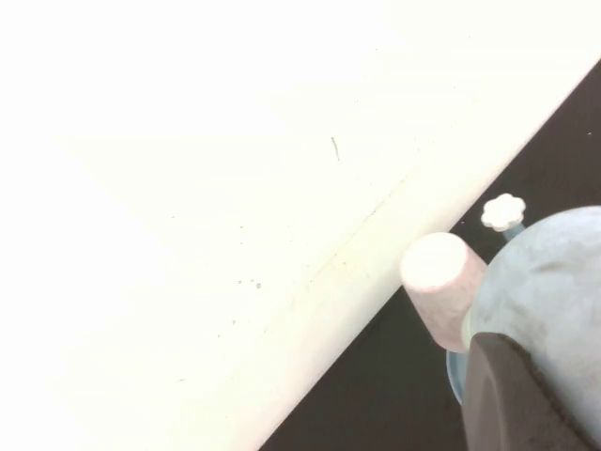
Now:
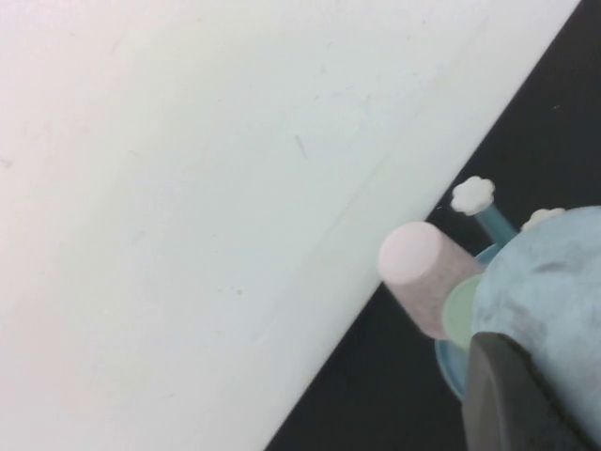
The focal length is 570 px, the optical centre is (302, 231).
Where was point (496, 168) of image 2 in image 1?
[524, 188]
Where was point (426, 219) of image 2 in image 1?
[450, 231]
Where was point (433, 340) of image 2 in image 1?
[445, 351]
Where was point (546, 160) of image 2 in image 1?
[575, 185]
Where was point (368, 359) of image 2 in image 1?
[378, 363]
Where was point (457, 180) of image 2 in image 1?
[484, 196]
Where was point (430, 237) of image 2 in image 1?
[456, 248]
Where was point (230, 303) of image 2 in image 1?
[249, 292]
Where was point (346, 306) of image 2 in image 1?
[360, 309]
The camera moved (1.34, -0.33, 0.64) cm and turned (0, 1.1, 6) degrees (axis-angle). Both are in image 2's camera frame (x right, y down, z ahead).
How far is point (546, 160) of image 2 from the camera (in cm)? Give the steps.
Same point in image 1: (575, 185)
Lens distortion: small
Corrected for the turn = (575, 185) rotated by (0, -1.1, -6) degrees = (555, 158)
Disparity in x = 555 - 546 = 9 px, too small to triangulate
Estimated depth ≈ 65.1 cm
